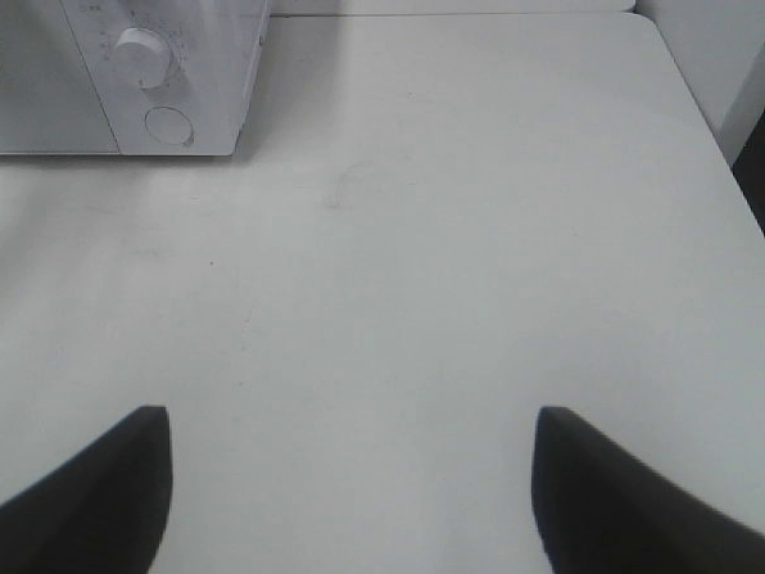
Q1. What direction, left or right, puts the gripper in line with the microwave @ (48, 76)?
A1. left

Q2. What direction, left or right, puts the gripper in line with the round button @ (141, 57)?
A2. left

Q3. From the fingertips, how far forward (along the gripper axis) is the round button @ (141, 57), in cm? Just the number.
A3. 36.0

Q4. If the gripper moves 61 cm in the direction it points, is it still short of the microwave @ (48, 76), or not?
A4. No.

